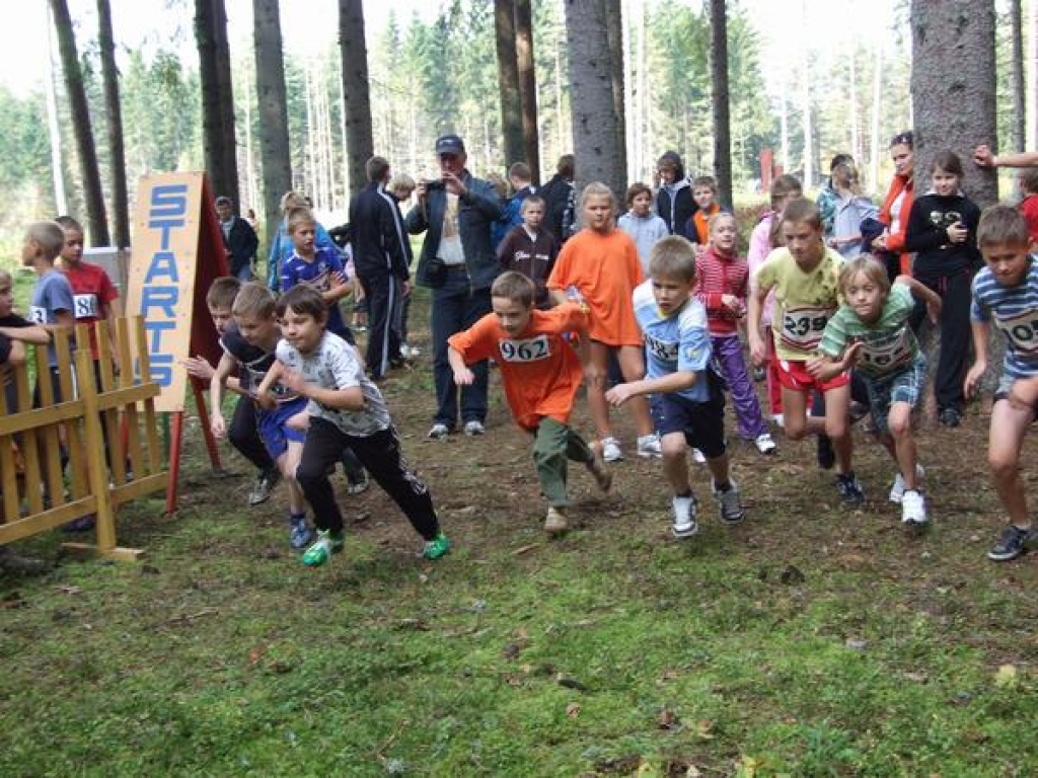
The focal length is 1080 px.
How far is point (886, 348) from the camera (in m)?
6.11
